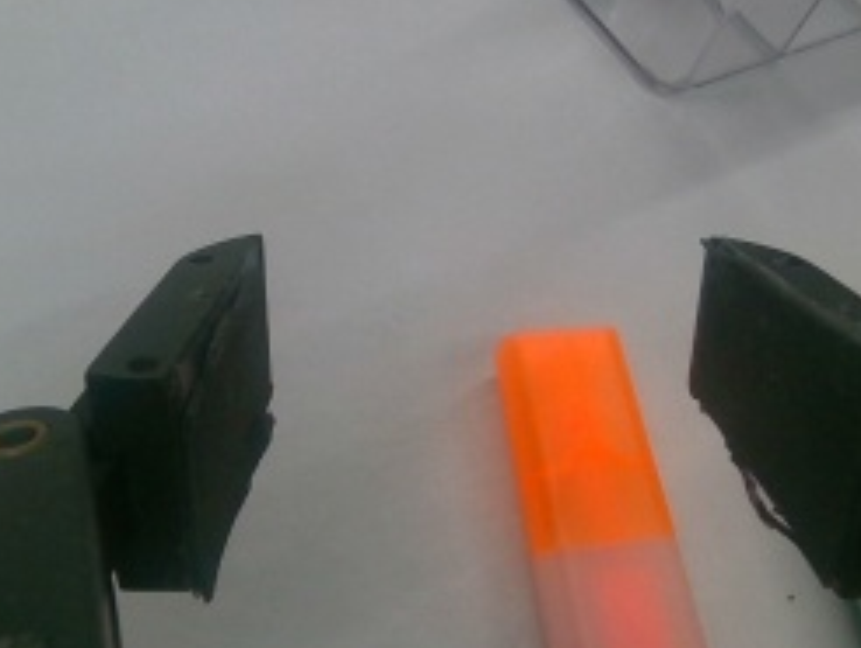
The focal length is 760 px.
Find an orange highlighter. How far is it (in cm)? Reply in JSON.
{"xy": [621, 621], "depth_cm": 11.8}
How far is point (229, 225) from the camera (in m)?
0.166
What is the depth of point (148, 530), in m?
0.072
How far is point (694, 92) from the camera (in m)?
0.205
